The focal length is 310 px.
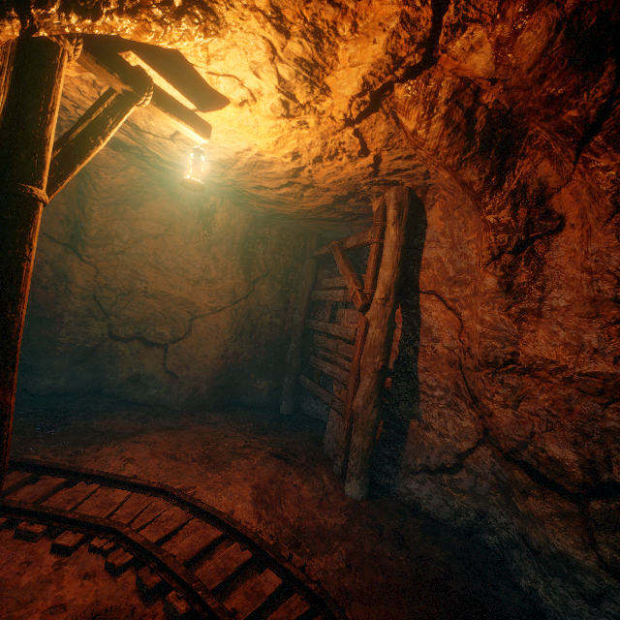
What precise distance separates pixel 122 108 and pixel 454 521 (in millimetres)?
5780

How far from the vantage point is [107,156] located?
4977 mm

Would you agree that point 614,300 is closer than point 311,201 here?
Yes

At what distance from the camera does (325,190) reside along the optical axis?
5.18 m

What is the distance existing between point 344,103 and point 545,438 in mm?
3774

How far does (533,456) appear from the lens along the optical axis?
308 cm

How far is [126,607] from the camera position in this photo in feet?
7.56

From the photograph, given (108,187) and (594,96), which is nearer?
(594,96)

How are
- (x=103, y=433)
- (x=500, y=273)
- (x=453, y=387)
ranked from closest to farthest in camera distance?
(x=500, y=273) < (x=453, y=387) < (x=103, y=433)

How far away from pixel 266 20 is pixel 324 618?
4.59 m

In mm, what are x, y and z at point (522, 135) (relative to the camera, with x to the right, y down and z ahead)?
(1896, -1559, 2764)

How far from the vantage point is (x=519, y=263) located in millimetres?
3123

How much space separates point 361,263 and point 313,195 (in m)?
2.07

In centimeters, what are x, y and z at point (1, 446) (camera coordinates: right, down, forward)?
(-204, 90, 205)

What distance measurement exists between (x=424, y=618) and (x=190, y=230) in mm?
6919

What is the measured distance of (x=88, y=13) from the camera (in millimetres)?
1862

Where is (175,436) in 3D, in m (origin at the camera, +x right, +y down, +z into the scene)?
(-2.21, 2.09, 5.12)

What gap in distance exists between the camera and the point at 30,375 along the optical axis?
245 inches

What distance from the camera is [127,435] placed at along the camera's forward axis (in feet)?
17.5

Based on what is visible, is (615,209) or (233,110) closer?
(615,209)

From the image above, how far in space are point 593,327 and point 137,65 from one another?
176 inches

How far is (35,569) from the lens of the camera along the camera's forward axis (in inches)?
103

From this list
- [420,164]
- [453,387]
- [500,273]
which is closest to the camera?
[500,273]
